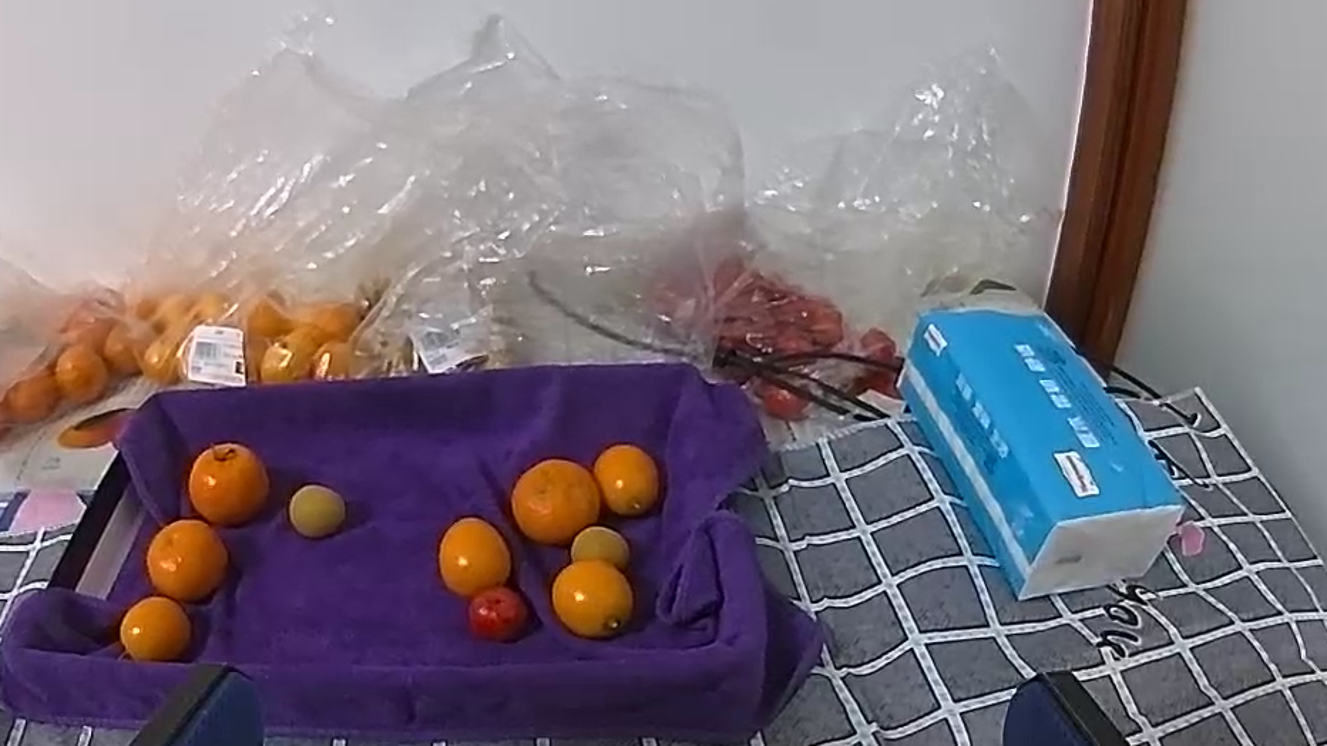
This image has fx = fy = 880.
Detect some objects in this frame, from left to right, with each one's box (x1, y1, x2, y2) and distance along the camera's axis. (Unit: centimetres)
1. orange fruit: [1, 366, 61, 424], 50.6 cm
2. orange fruit: [53, 342, 110, 406], 52.0 cm
3. orange fruit: [101, 320, 147, 379], 54.9 cm
4. orange fruit: [120, 597, 192, 662], 34.4 cm
5. orange fruit: [147, 518, 229, 602], 37.5 cm
6. orange fruit: [187, 443, 271, 527], 41.5 cm
7. orange fruit: [259, 327, 323, 384], 50.9 cm
8. orange fruit: [437, 517, 513, 598], 38.1 cm
9. red tomato: [467, 585, 531, 642], 36.5 cm
10. orange fruit: [510, 458, 602, 547], 40.5 cm
11. orange fruit: [551, 560, 634, 639], 36.2 cm
12. orange fruit: [592, 444, 662, 517], 42.2 cm
13. blue tissue pack: [903, 293, 1185, 599], 35.4 cm

